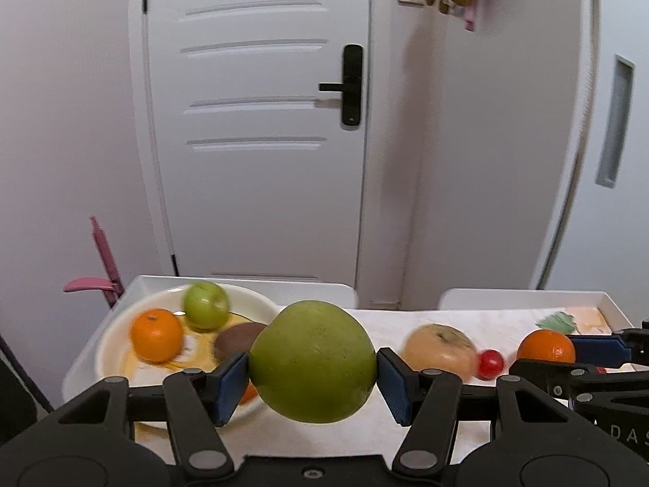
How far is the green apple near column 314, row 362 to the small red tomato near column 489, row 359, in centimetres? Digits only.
27.4

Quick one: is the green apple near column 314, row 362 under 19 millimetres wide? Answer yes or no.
no

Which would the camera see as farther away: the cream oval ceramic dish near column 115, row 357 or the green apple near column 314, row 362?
cream oval ceramic dish

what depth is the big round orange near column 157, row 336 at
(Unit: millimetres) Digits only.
320

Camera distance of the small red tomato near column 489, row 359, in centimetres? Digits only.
32.7

